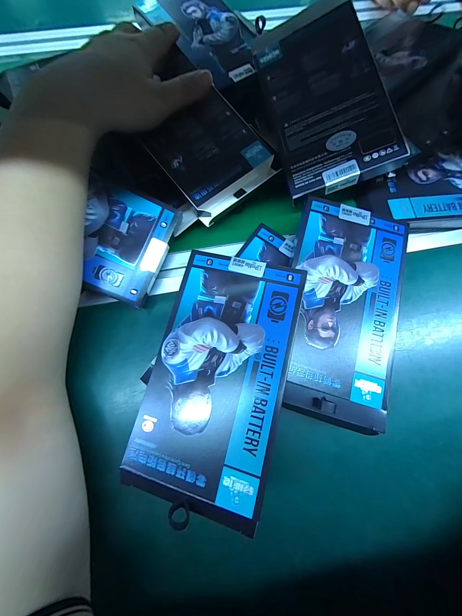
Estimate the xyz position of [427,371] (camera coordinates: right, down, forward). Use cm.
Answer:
(17.9, 5.8, 20.3)

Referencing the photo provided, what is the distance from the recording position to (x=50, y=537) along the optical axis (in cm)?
17.1

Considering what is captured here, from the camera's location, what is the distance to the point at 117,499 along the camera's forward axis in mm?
176

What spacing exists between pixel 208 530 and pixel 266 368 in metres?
0.140

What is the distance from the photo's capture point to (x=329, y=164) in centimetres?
19.5

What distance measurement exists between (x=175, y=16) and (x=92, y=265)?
311 millimetres

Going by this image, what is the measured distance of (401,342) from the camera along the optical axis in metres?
0.209

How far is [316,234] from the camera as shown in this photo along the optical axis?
7.65 inches

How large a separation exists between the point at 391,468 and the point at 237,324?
0.586ft

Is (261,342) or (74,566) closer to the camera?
(261,342)

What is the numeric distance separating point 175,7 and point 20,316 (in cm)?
37.8

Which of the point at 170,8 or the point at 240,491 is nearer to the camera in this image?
the point at 240,491

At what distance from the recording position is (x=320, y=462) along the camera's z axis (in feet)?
0.617

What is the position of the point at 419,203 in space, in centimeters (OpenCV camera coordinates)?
(18.9, -10.5, 22.1)

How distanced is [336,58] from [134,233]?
9.46 inches

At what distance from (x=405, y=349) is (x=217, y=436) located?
18.6 cm

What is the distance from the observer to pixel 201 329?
0.167 m

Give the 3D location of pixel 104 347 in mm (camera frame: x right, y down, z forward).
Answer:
(-112, 35, 201)

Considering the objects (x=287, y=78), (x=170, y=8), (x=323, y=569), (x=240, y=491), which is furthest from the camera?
(x=170, y=8)

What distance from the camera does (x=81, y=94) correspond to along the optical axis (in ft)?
0.470

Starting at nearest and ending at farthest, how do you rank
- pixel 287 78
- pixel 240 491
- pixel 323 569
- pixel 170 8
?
1. pixel 240 491
2. pixel 323 569
3. pixel 287 78
4. pixel 170 8

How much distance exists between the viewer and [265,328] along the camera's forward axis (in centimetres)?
16.1

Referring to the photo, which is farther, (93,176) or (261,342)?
(93,176)
